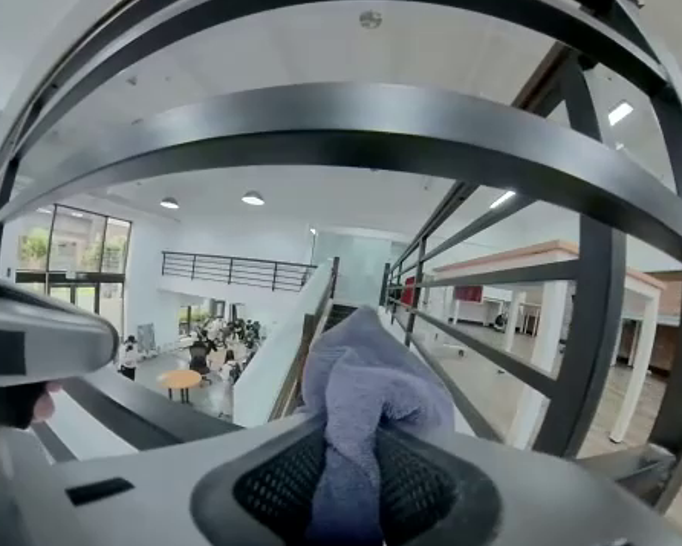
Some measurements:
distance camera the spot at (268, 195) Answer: About 672.5 cm
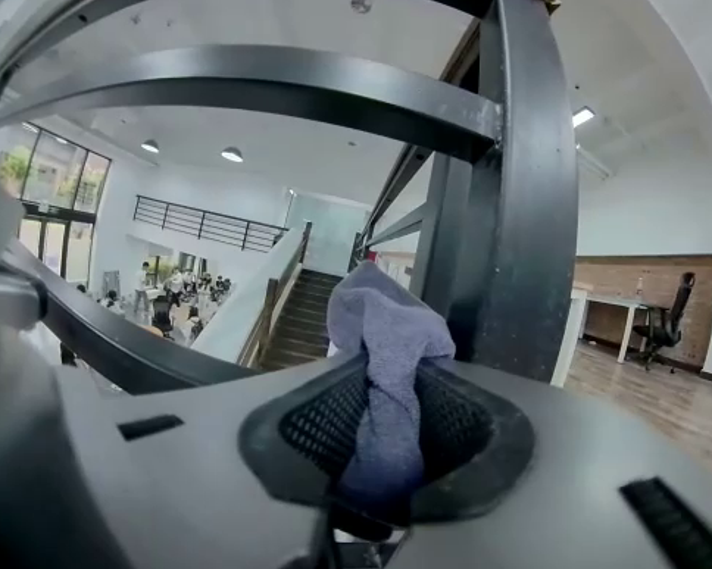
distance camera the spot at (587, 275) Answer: About 266.1 cm
